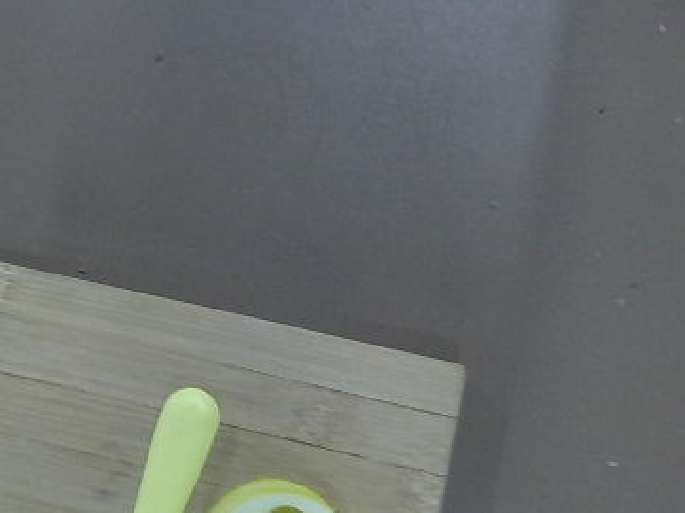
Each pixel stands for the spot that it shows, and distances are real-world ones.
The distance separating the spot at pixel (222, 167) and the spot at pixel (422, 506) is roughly 157 mm.
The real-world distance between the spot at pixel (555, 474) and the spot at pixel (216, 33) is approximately 228 mm.
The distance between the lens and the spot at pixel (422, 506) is 332 mm.
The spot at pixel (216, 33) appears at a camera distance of 371 mm.
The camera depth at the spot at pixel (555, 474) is 355 mm.
